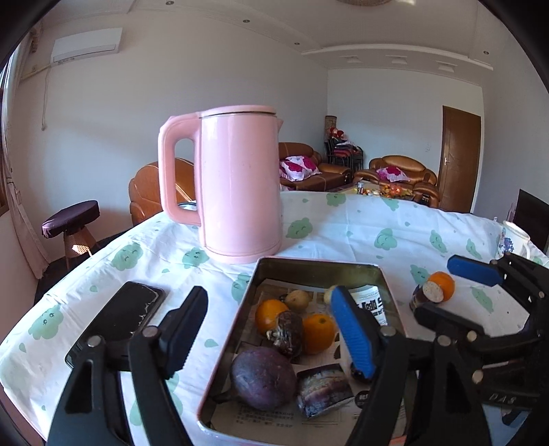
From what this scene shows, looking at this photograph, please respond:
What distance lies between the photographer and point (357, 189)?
74.30 inches

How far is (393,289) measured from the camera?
249mm

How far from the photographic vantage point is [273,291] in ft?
0.825

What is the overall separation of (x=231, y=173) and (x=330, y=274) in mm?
184

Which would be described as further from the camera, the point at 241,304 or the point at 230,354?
the point at 241,304

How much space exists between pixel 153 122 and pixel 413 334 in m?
2.538

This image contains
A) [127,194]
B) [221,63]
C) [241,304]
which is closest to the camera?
[241,304]

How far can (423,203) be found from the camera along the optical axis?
2557mm

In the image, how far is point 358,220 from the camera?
0.403 m

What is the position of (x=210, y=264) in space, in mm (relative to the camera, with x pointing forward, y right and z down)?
(311, -89, 46)

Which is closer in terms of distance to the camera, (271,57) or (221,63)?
(221,63)

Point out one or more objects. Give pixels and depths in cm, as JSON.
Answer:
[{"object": "cloud-print tablecloth", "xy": [343, 220], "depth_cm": 40.6}]

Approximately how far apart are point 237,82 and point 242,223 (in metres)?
2.971

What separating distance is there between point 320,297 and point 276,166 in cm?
19.6

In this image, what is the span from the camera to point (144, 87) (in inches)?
60.78

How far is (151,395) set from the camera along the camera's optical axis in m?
0.039

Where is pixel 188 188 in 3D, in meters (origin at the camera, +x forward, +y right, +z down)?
(1.110, -0.452, -0.264)

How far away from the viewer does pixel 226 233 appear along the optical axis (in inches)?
12.00
